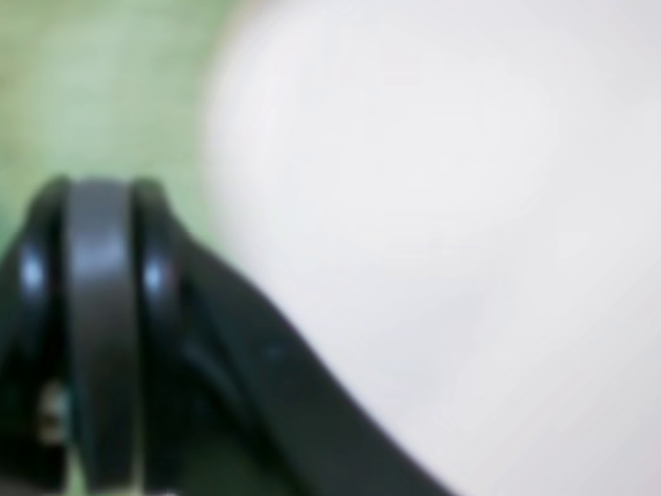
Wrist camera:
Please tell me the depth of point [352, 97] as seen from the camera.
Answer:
approximately 21.5 centimetres
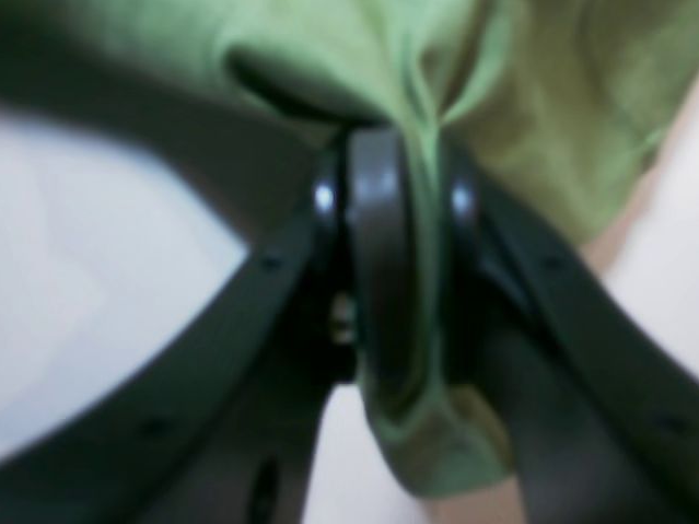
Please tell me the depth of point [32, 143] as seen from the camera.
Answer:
approximately 16.8 centimetres
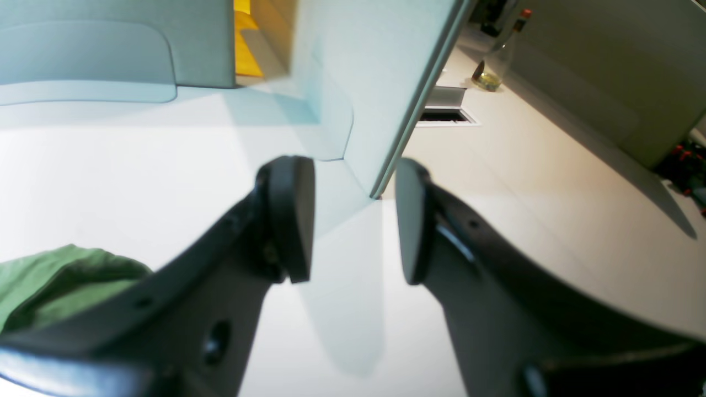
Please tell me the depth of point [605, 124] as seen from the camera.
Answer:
approximately 97.1 centimetres
